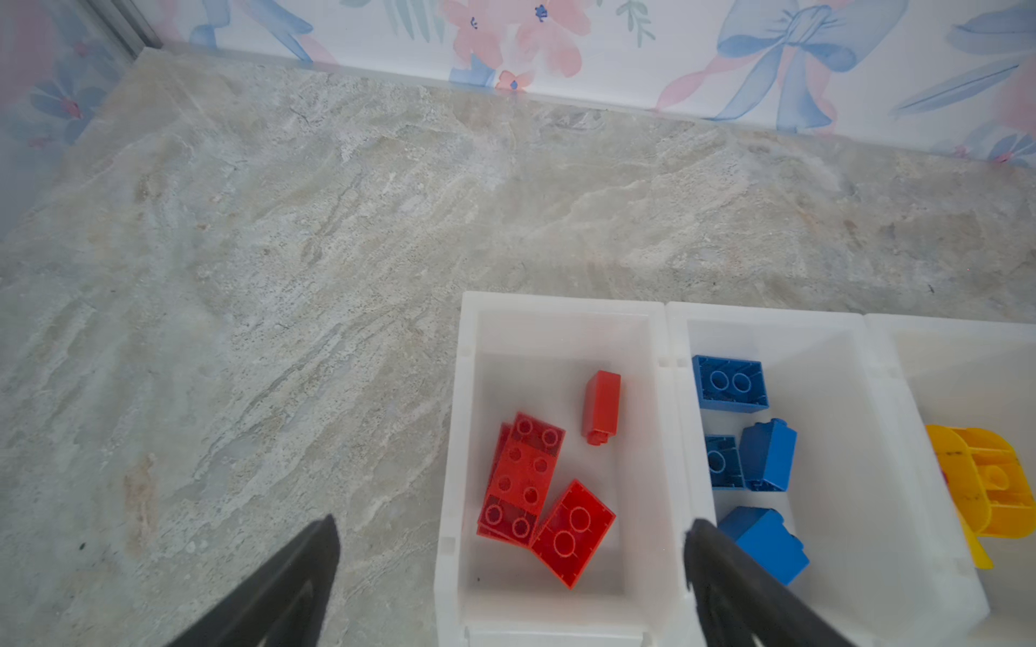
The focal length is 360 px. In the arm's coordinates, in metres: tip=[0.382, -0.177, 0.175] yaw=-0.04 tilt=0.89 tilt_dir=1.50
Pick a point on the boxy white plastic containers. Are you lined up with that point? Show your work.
Boxy white plastic containers: pixel (560, 305)
Going straight down, the gripper lands at: (498, 523)
Error right in the image ≈ 0.034 m
Error up in the image ≈ 0.108 m
Image right, in the arm's axes = (cos(yaw), sin(yaw)) = (cos(-0.04), sin(-0.04)) = (0.999, -0.040)
Image up, in the arm's axes = (-sin(yaw), cos(yaw)) = (0.040, 0.999)
Move = error right · image right + error up · image up = 0.034 · (0.999, -0.040) + 0.108 · (0.040, 0.999) = (0.038, 0.107) m
Target = tip + move = (0.382, -0.177) + (0.038, 0.107) = (0.420, -0.070) m
Length of the move = √(0.038² + 0.107²) = 0.114 m
Lined up (within 0.02 m)? 0.114 ≥ 0.02, so no
